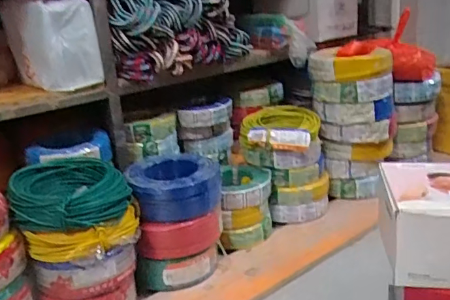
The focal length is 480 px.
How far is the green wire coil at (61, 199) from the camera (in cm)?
96.2
